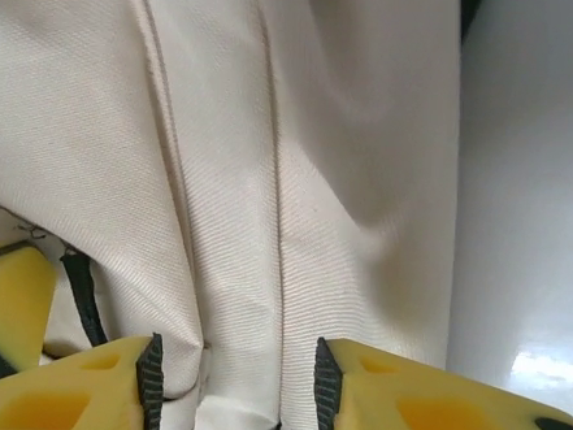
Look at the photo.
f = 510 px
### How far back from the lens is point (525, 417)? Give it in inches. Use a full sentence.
Looking through the camera, point (525, 417) is about 2.7 inches away.

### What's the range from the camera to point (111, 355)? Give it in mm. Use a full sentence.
The distance between the lens and point (111, 355) is 81 millimeters.

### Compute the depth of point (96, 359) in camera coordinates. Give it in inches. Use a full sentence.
The camera sees point (96, 359) at a depth of 3.1 inches.

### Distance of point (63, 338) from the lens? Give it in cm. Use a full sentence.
In camera coordinates, point (63, 338) has a depth of 18.5 centimeters.

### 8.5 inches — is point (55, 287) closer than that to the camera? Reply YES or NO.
YES

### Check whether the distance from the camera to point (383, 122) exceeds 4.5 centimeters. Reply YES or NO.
YES

